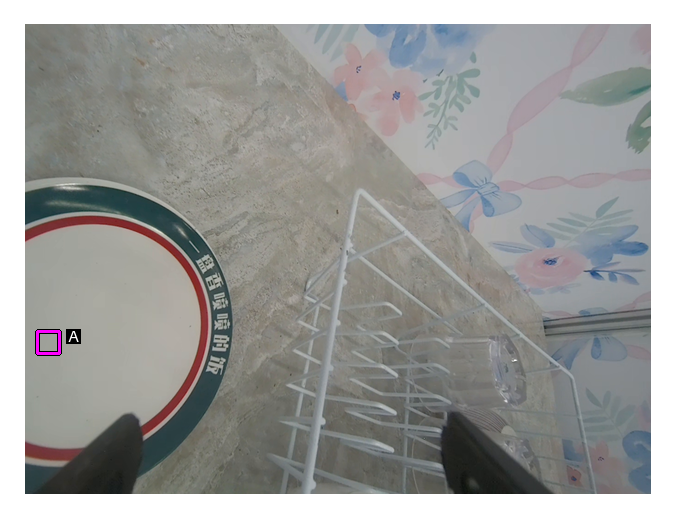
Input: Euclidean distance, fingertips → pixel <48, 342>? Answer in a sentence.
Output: The fingertips are 7.0 inches from pixel <48, 342>.
